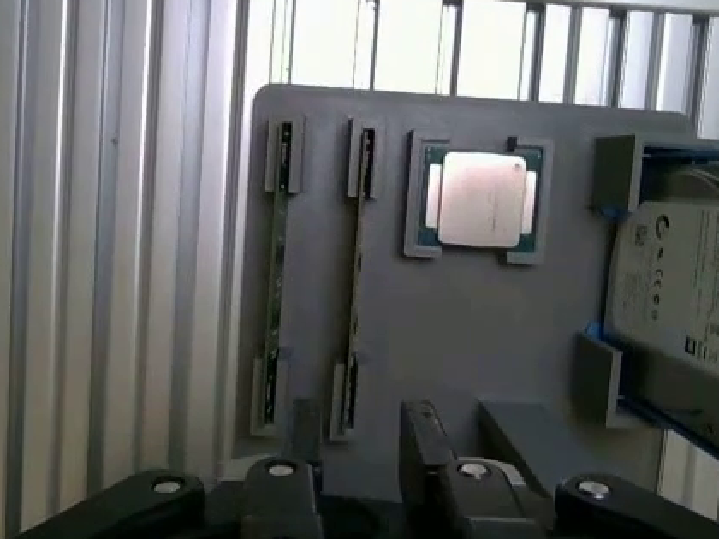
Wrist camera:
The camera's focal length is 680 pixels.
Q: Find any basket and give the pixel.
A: no basket visible
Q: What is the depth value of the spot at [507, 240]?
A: 31.1 centimetres
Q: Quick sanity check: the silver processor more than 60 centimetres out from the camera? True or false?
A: false
